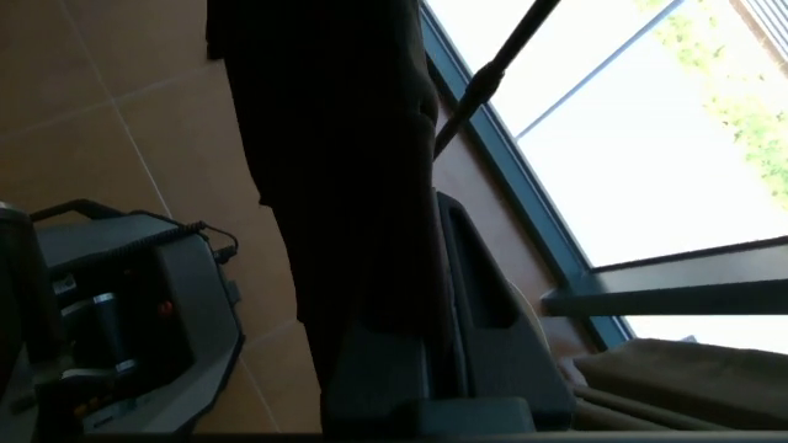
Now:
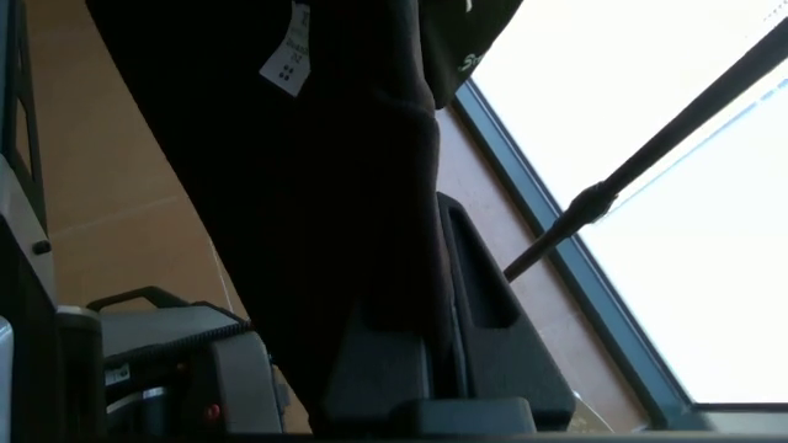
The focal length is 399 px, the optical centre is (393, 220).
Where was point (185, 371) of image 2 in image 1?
[132, 275]
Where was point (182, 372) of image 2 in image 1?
[130, 277]
